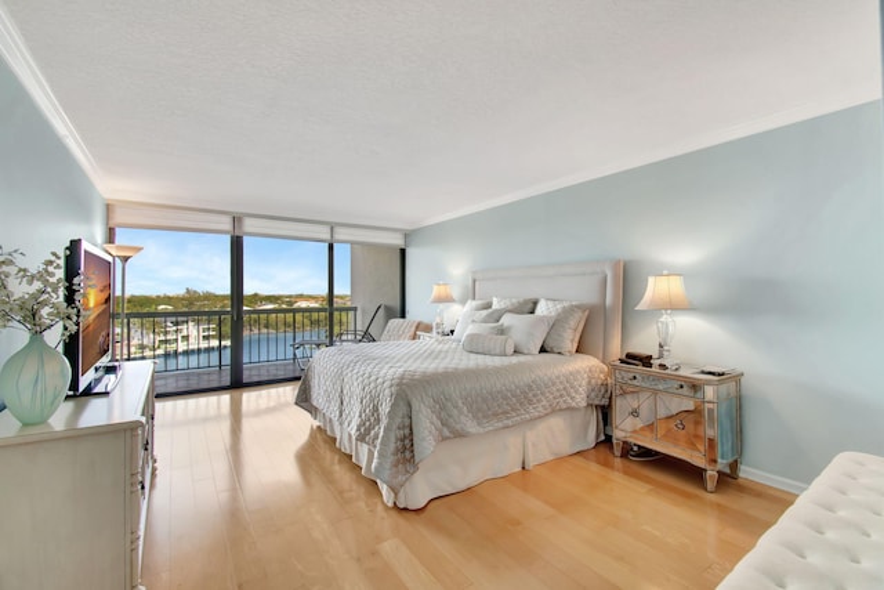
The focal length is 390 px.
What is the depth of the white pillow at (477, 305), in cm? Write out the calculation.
Endpoints: (464, 305), (491, 305)
Physical size ≈ 29.2 cm
Apparent size = 491 - 464 = 27 px
Depth = focal length × physical size / apparent size = 390 × 29.2 / 27 = 421.8 cm
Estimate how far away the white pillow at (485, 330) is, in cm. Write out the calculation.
Endpoints: (466, 329), (502, 328)
Physical size ≈ 32.5 cm
Apparent size = √((502 - 466)² + (329 - 328)²) = 36 px
Depth = focal length × physical size / apparent size = 390 × 32.5 / 36 = 352.1 cm
